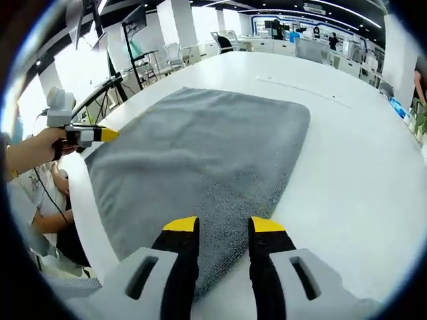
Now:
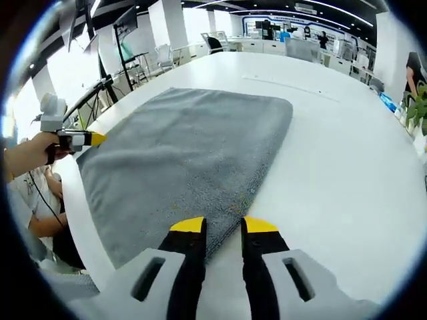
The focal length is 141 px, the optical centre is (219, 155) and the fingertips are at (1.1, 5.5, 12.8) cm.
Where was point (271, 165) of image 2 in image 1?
[291, 173]
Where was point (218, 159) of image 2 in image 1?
[238, 166]
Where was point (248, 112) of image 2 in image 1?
[265, 116]
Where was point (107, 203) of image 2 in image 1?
[118, 207]
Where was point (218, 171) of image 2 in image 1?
[238, 179]
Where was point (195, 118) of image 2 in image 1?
[212, 120]
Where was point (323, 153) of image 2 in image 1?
[339, 161]
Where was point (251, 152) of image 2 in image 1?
[271, 160]
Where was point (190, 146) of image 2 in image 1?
[207, 151]
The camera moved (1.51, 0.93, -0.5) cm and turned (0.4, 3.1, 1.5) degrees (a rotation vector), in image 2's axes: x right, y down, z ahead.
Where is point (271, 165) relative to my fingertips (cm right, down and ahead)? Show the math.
Same point in image 1: (291, 173)
Lens distortion: too large to triangulate
Depth: about 16.4 cm
Right of the camera: about 6.4 cm
Down from the camera: about 1.1 cm
From the fingertips = (right, down, depth) - fingertips = (6.4, 1.1, 16.4) - (1.1, 5.5, 12.8) = (5.3, -4.4, 3.6) cm
Between the fingers? no
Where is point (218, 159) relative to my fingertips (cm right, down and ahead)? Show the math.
Same point in image 1: (238, 166)
Lens distortion: small
Corrected for the turn = (238, 166) rotated by (-0.4, -3.1, -1.5) degrees = (231, 167)
Disparity in x = 231 - 218 = 13 px
Pixels from centre = 231 - 219 = 12 px
Depth = (focal length * move right - pixels from centre * move ahead) / disparity = (141 * 1.51 - 12 * (-0.5)) / 13 = (212.91 - (-6)) / 13 = 218.91 / 13 = 16.8 cm
Right of the camera = (x - centre x) * depth / focal length = (218 - 219) * 16.8 / 141 = -0.1 cm
Down from the camera = (y - centre y) * depth / focal length = (159 - 155) * 16.8 / 141 = 0.5 cm
From the fingertips = (right, down, depth) - fingertips = (-0.1, 0.5, 16.8) - (1.1, 5.5, 12.8) = (-1.2, -5.0, 4.0) cm
Between the fingers? no
